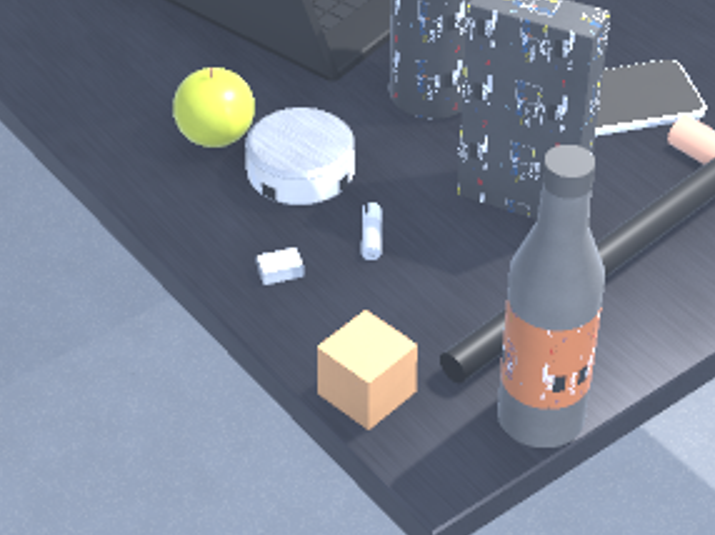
depth of pixel column 518, row 353 (feet) = 3.8
depth of the cube at column 366, row 368 (feet) = 3.9
depth of the bottle at column 553, row 311 (feet) = 3.6
depth of pixel column 468, row 336 (feet) = 4.1
depth of the hammer at column 653, row 223 (feet) = 4.3
